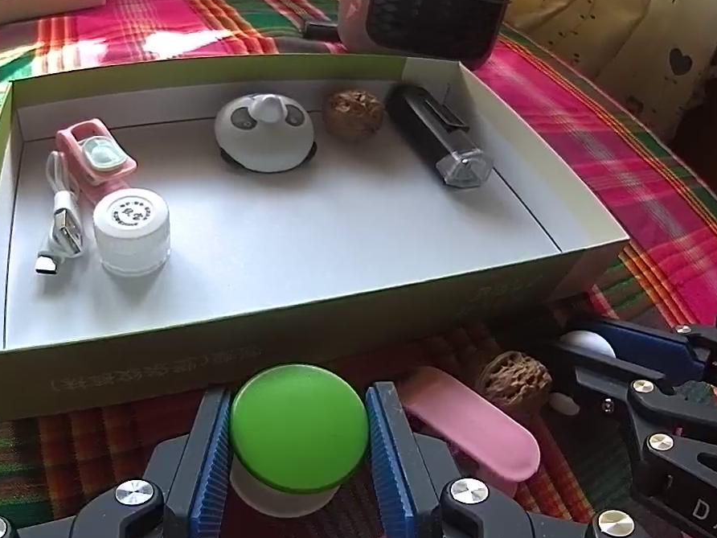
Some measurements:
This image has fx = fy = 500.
Compared with the black torch, the white round gadget sits to the left in the photo.
From the white round gadget located at (263,130), the spot where the pink clip located at (96,149) is lies, in the camera's frame, 6.3 centimetres to the left, 1.4 centimetres down and 3.2 centimetres back.
camera-frame move from the black torch located at (439,134) to the green-lidded white jar located at (298,426): 6.9 centimetres to the left, 10.1 centimetres down and 12.0 centimetres back
If the black torch were picked up and set down at the green cardboard box located at (217,359), it would have traveled across the image to the left.
the white round gadget is the destination; in depth from the camera, the green cardboard box located at (217,359) goes farther
Left/right direction to push the green-lidded white jar located at (298,426) to the white capped jar located at (130,230): left.
Sliding the green cardboard box located at (217,359) over to the black torch would move it in the image in this vertical direction: up.
Considering only the image's vertical axis, the way the white capped jar located at (130,230) lies from the green cardboard box located at (217,359) is up.
